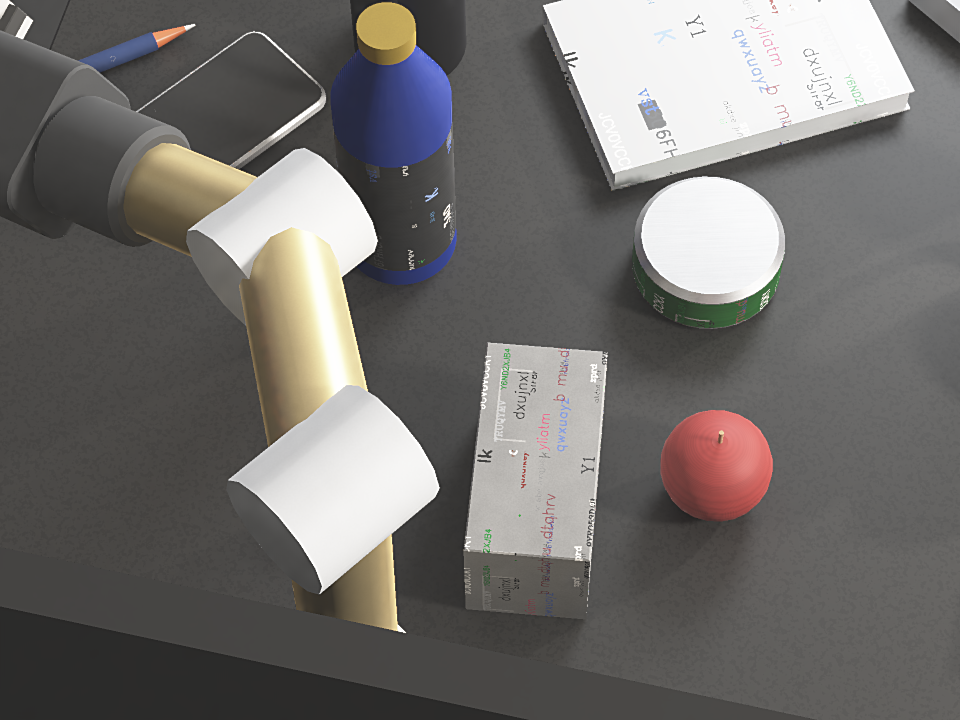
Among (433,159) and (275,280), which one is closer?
(275,280)

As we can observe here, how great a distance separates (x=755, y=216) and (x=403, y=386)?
0.22 m

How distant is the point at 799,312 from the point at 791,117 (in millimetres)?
123

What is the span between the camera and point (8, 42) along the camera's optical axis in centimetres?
108.6

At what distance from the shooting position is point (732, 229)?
1.37 meters

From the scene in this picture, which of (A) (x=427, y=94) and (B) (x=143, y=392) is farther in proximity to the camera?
(B) (x=143, y=392)

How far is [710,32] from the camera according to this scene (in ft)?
4.79

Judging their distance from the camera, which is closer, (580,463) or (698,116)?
(580,463)

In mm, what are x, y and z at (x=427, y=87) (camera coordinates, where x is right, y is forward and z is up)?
(-27, 1270, 142)

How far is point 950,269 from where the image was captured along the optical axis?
1.40 m

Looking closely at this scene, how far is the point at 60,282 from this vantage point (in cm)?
140.1

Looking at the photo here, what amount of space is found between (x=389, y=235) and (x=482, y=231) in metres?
0.08

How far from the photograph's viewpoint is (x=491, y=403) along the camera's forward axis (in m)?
1.27

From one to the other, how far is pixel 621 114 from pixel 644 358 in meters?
0.15

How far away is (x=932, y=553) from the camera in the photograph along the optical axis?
131.1cm

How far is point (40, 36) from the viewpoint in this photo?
2293 mm

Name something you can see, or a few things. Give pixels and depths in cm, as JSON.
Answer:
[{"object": "can", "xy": [708, 252], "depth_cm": 136.5}, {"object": "box", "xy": [535, 481], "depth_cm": 125.2}]

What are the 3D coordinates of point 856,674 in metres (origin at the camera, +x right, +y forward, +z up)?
(0.197, 1.277, -0.164)
